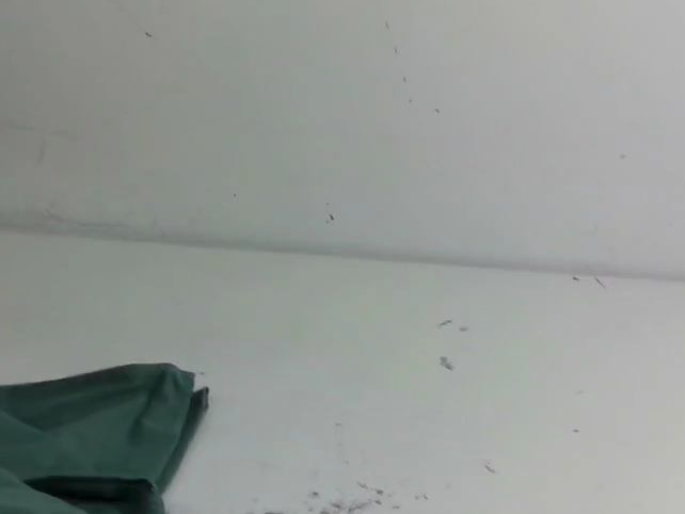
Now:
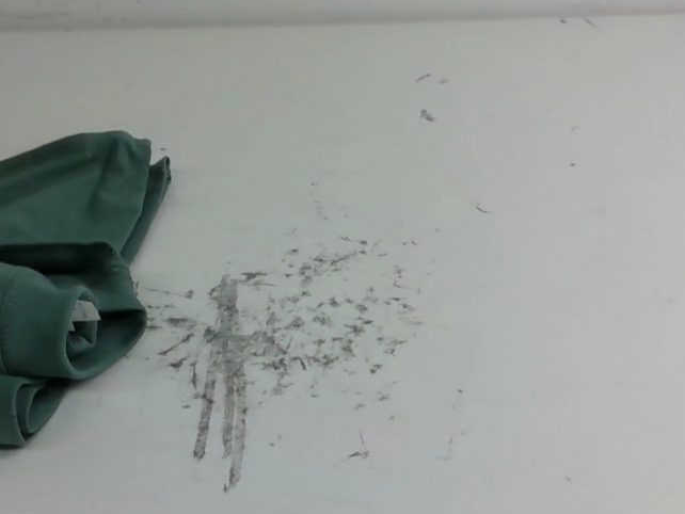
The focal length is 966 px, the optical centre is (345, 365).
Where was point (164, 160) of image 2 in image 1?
[204, 389]
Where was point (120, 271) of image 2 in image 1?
[156, 508]
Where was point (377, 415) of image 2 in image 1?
out of view
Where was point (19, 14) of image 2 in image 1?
[81, 221]
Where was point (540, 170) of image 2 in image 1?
[546, 432]
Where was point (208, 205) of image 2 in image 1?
[239, 436]
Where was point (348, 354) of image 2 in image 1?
out of view
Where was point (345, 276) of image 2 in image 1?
out of view
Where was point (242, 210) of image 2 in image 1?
[270, 446]
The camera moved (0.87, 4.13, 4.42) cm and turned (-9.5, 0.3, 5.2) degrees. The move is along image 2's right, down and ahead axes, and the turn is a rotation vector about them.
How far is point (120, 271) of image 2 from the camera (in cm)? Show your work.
Same point in image 1: (156, 508)
Lens distortion: small
Corrected for the turn = (156, 508) rotated by (9.5, -0.3, -5.2) degrees = (159, 364)
Parallax in y = 364 - 271 = 93 px
Pixels from centre = 364 - 365 = -1 px
Depth = (focal length * move down - pixels from centre * move ahead) / parallax = (966 * 4.13 - (-1) * 4.42) / 93 = (3989.58 - (-4.42)) / 93 = 3994 / 93 = 42.9 cm
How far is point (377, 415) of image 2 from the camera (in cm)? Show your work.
Same point in image 1: out of view, so can't triangulate
Depth by eye ≈ 36.9 cm
